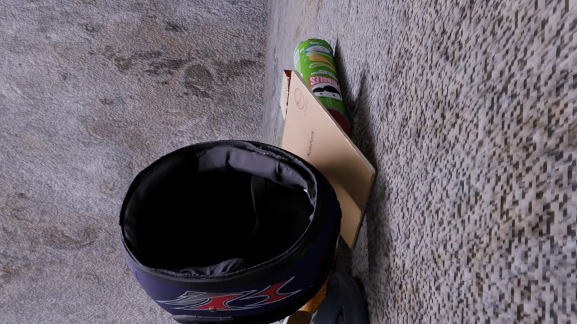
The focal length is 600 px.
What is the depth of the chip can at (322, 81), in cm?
93.2
